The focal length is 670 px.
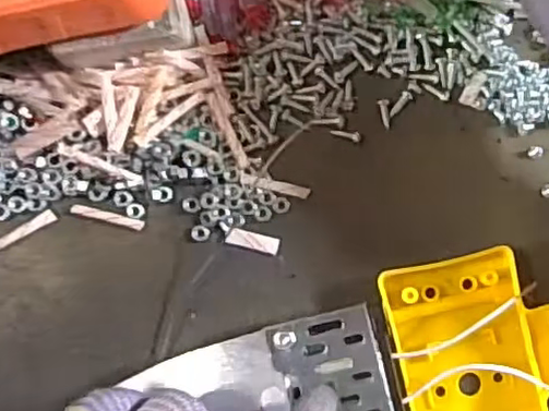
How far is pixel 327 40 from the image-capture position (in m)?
0.317

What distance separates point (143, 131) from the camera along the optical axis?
31.3cm

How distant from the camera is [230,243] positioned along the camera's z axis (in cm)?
31.1

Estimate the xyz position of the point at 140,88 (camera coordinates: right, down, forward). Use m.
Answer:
(-0.052, -0.048, 0.314)

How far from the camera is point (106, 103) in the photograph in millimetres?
311

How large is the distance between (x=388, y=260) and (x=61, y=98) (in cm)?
15.1

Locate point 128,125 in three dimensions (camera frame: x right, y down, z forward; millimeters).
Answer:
(-57, -32, 314)

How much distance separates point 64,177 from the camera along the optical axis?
12.70 inches

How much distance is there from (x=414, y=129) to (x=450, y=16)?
5.5 cm

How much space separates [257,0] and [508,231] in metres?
0.151

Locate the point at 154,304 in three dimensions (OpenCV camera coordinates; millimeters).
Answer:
(-49, 44, 315)

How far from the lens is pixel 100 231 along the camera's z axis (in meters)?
0.321

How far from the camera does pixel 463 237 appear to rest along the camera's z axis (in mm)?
304

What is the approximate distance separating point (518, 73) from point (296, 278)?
0.466 ft

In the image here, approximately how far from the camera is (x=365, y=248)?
0.309 metres

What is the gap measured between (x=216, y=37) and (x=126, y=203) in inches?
3.23

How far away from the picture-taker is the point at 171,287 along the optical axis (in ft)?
1.032

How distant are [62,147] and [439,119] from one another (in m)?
0.162
